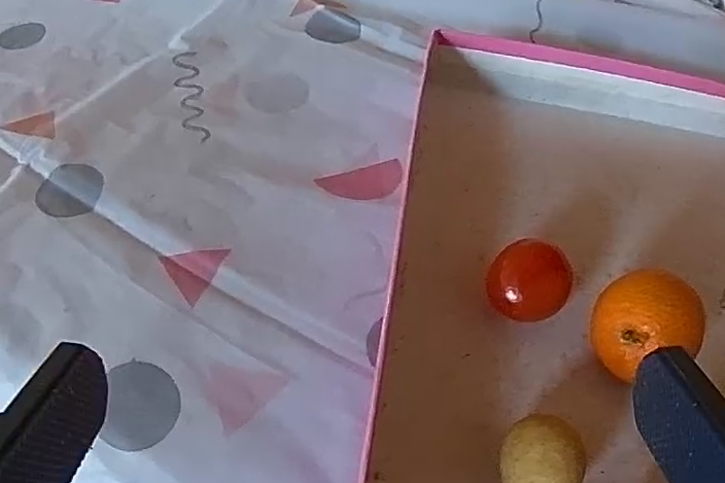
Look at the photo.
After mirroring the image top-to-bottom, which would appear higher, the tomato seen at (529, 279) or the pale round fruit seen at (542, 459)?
The pale round fruit
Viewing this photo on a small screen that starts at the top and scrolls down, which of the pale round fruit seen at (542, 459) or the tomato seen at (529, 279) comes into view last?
The pale round fruit
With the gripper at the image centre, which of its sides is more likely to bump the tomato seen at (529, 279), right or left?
Right
